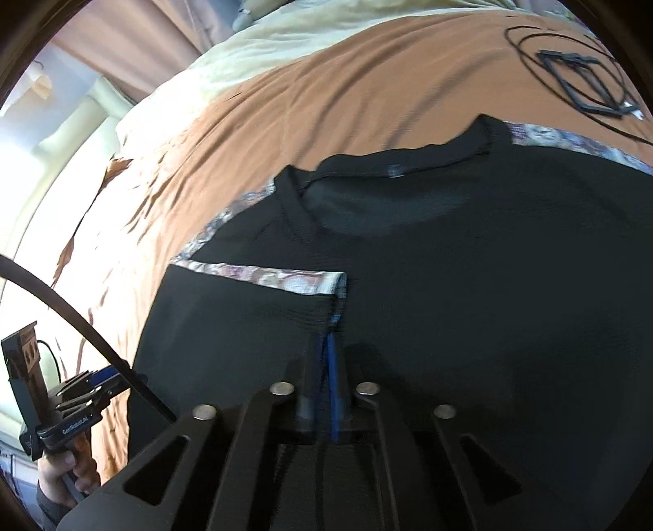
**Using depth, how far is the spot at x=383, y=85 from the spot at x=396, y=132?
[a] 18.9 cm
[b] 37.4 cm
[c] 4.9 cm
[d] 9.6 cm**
[d] 9.6 cm

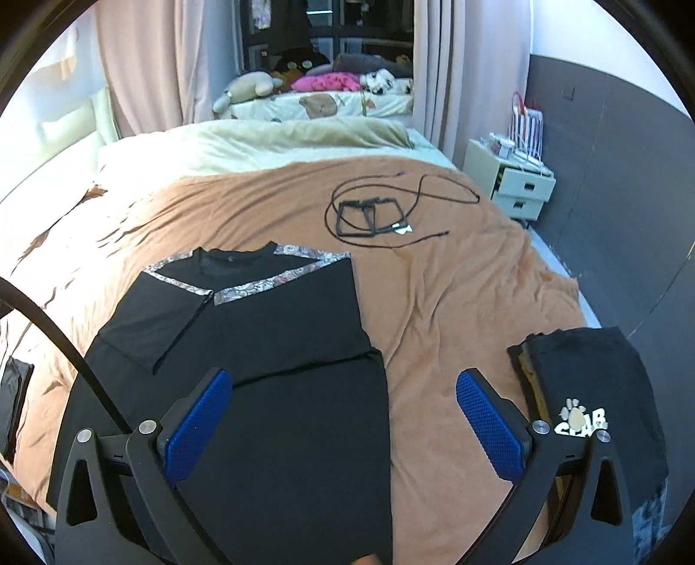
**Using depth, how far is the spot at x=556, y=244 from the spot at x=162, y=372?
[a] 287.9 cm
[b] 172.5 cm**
[b] 172.5 cm

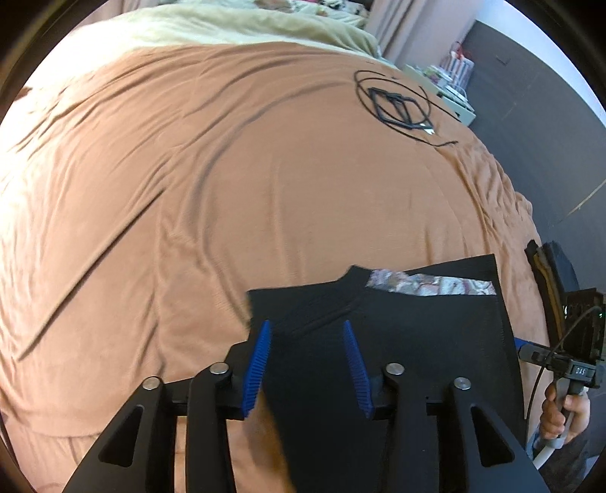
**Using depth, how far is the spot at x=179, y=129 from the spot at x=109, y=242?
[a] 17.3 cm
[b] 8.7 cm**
[a] 17.3 cm

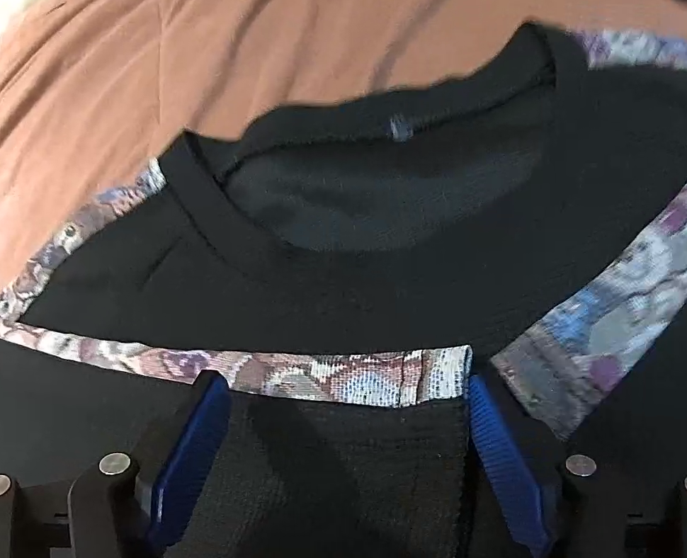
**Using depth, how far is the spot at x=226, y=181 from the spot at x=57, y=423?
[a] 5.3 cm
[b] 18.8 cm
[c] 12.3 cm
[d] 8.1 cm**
[c] 12.3 cm

